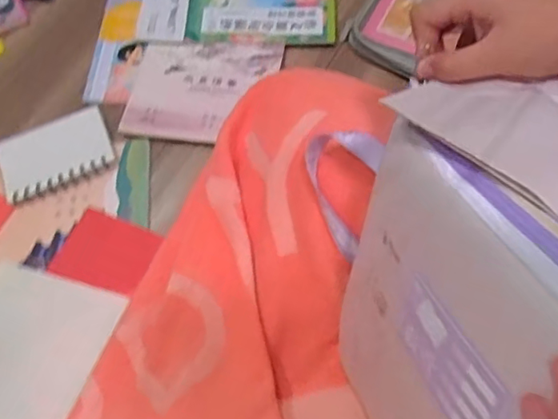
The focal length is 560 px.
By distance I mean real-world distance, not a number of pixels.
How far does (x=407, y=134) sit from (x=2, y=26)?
654 mm

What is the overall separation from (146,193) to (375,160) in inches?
12.79

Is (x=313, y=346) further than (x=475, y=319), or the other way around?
(x=313, y=346)

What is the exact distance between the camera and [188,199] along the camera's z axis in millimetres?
524

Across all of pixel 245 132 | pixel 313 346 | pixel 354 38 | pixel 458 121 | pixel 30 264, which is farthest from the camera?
pixel 354 38

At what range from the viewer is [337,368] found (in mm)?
449

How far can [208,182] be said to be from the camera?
515 mm

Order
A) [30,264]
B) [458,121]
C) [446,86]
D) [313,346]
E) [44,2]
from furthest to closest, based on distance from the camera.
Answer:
[44,2]
[30,264]
[313,346]
[446,86]
[458,121]

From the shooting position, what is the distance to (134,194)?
65.7 cm

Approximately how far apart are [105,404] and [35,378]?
156 millimetres

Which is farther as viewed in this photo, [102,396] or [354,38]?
[354,38]

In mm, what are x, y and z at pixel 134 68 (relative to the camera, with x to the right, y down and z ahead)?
(-184, -181, 723)

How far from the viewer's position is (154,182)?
658 millimetres

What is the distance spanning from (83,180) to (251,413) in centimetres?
36.3

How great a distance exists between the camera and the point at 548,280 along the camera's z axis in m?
0.225

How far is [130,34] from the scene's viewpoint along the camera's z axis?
74.3cm

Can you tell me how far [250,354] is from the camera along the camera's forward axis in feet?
1.464

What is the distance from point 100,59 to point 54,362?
0.380 m

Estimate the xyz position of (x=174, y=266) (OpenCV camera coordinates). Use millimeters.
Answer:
(-93, 51, 507)

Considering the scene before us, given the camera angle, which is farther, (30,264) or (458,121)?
(30,264)

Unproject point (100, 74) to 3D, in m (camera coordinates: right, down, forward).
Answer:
(-0.227, -0.172, 0.721)

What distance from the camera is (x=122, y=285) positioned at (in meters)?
0.594

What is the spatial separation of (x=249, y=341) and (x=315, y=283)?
0.070 m
